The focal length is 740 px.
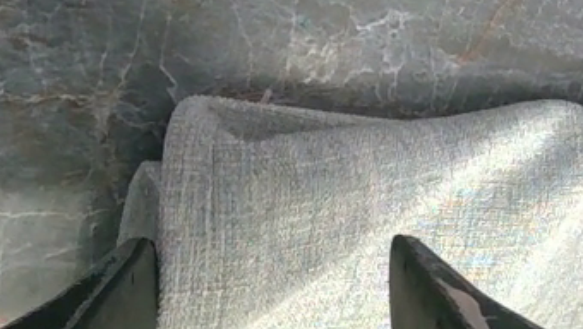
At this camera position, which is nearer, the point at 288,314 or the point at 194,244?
the point at 194,244

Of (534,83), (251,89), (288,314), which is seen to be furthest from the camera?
(534,83)

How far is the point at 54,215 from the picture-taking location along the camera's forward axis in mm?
159

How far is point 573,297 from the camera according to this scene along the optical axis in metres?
0.255

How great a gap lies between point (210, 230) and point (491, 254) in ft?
0.303

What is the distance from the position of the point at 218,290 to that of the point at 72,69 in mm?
55

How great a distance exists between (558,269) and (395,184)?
9.2 centimetres

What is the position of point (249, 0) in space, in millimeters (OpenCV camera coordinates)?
(-9, -35, 160)

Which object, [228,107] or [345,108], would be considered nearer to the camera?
[228,107]

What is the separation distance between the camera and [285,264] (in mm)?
169

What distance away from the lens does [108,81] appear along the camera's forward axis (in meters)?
0.152

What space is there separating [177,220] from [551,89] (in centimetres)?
13.0

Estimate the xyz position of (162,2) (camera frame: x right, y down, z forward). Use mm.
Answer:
(-26, -33, 150)

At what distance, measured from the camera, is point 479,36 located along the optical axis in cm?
20.0

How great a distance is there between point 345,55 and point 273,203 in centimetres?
4.2

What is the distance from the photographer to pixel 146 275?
0.136 meters

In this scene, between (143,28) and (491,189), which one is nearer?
(143,28)

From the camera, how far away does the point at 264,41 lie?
16.6 cm

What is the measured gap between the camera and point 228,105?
166mm

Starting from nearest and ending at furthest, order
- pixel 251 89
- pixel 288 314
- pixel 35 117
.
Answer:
pixel 35 117 → pixel 251 89 → pixel 288 314

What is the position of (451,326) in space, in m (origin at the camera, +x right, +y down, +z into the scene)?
(0.021, 0.021, 0.097)

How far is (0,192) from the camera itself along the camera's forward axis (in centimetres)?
15.1
